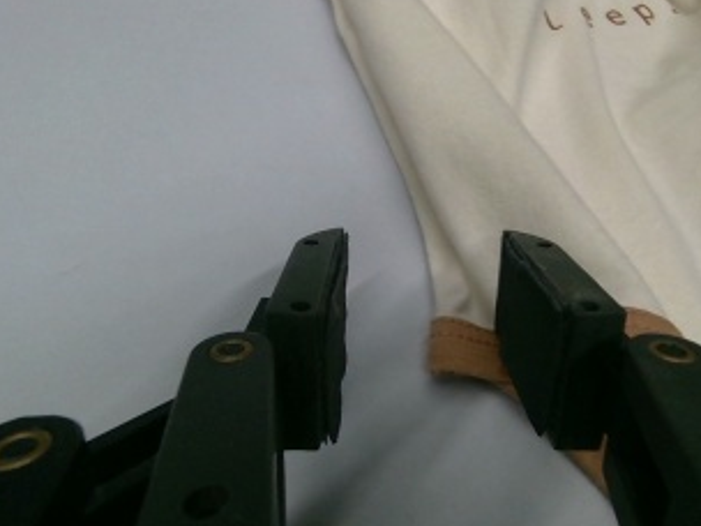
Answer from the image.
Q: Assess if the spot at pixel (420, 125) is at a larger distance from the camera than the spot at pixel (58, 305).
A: Yep
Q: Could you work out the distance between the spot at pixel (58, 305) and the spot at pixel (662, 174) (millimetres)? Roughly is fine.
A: 164
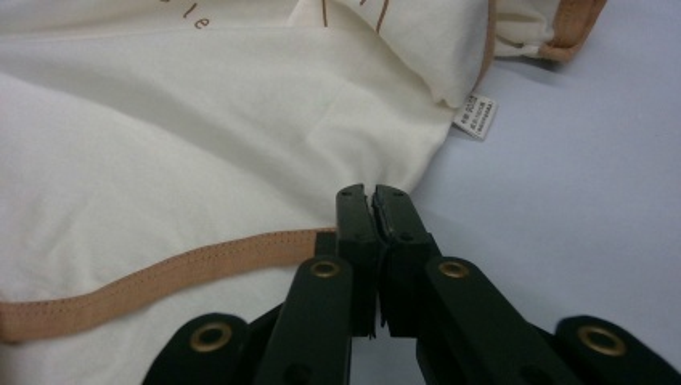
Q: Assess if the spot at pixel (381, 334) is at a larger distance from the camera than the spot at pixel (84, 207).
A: Nope
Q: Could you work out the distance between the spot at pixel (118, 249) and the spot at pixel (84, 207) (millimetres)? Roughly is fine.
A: 27
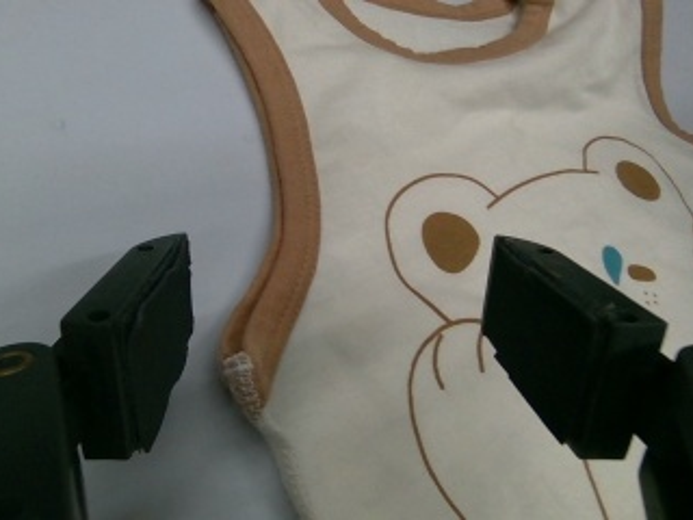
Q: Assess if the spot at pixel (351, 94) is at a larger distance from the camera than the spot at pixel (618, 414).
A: Yep
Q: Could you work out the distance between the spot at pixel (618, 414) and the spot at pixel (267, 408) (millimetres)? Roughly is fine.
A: 73
